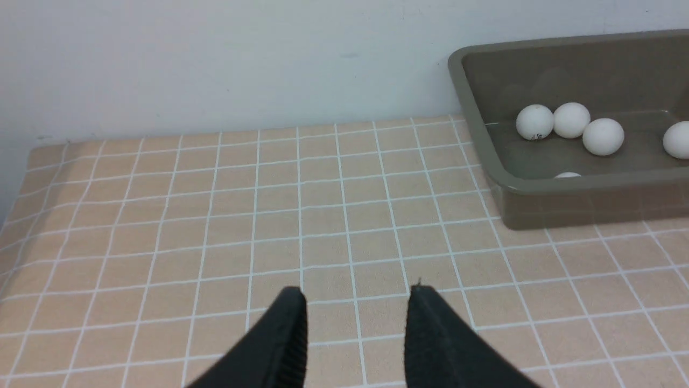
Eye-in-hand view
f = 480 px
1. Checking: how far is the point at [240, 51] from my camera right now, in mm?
542 mm
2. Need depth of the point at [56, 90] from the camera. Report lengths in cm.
57 cm
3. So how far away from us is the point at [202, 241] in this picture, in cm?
49 cm
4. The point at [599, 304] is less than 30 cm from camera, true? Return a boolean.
False
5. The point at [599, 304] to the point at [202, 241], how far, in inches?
15 in
